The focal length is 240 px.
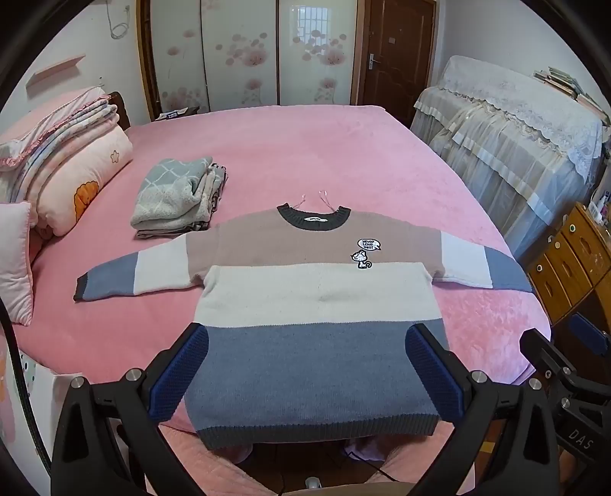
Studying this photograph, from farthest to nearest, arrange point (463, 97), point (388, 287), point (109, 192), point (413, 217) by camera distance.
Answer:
point (463, 97) → point (109, 192) → point (413, 217) → point (388, 287)

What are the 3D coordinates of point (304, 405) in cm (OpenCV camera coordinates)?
(0.2, 21.2, 29.5)

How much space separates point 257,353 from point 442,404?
1.023ft

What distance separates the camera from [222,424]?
0.27 m

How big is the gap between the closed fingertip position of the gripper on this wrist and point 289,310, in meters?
0.27

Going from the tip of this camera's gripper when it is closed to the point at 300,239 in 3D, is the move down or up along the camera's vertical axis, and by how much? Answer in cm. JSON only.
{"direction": "up", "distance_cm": 7.7}

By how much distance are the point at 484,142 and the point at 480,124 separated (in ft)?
0.44

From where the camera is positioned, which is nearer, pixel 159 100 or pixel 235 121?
pixel 235 121

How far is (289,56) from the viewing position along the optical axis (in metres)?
1.54

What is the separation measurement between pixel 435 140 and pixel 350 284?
5.275 feet

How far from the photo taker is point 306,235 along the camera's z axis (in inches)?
20.18

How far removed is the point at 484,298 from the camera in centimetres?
40.0

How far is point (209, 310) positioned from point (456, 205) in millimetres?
726

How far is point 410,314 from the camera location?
1.260 ft

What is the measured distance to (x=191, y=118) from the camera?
1.30 metres

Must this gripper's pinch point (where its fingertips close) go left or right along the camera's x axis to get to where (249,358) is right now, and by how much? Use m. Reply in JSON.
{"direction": "left", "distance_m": 0.082}

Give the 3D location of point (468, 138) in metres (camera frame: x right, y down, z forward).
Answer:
(1.034, -0.753, 1.060)

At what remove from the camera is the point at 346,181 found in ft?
2.19

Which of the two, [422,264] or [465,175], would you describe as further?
[465,175]

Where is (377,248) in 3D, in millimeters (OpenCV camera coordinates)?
(159, -22, 489)

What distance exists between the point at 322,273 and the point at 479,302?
0.35 meters

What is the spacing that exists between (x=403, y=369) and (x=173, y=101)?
2.72 m

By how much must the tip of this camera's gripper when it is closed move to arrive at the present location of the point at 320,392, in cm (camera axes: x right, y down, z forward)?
(2.6, 16.0, 17.5)

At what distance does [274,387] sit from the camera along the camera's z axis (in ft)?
1.01

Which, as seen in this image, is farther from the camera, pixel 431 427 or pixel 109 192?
pixel 109 192

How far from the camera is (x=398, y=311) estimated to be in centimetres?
38.9

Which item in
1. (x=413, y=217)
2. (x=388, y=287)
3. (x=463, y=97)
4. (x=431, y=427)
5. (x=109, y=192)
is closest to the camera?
(x=431, y=427)
